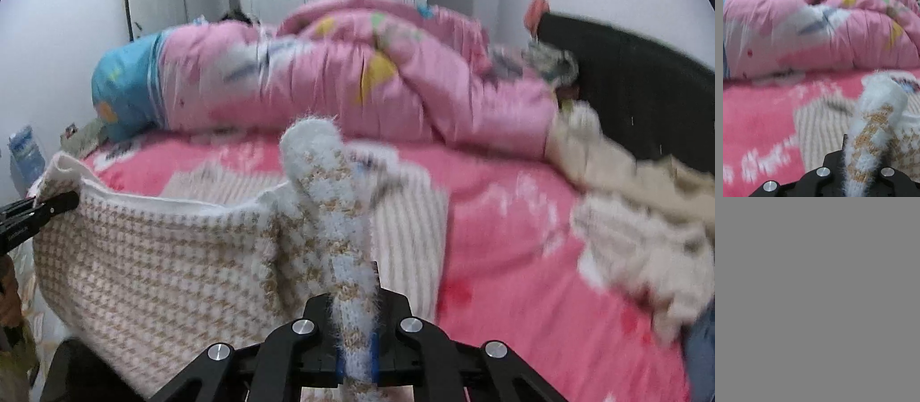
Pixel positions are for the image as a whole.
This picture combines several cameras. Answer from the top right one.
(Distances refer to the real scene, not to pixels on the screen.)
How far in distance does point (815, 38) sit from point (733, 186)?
0.418m

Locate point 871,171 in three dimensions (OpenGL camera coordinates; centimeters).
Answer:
(2.3, -3.6, -7.5)

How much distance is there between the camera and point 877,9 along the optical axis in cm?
52.5

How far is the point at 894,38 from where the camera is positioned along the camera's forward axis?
0.507 meters

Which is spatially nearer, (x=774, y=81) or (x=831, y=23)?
(x=831, y=23)

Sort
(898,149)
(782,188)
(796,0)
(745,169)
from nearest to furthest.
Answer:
1. (782,188)
2. (898,149)
3. (745,169)
4. (796,0)

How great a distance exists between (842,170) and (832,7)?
570 mm

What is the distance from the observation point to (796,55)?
19.51 inches

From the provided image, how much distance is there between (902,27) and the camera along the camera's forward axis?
0.521 metres

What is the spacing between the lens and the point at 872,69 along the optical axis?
0.567 meters

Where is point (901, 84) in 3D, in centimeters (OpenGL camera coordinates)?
(24.2, 4.2, -47.5)

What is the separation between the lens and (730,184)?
0.252 m

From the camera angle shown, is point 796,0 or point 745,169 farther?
point 796,0

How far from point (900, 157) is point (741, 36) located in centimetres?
51.9

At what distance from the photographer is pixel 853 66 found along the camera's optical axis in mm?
570

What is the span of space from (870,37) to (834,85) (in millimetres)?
196

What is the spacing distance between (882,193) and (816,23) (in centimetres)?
47.2

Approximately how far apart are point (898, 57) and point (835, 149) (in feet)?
1.409

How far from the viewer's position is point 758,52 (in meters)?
0.478

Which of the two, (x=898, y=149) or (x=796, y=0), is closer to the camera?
(x=898, y=149)

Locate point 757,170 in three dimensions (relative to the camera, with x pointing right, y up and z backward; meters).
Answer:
(-0.122, -0.128, -0.279)

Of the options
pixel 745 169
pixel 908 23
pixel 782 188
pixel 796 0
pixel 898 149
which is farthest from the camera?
pixel 908 23

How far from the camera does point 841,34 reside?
484 millimetres
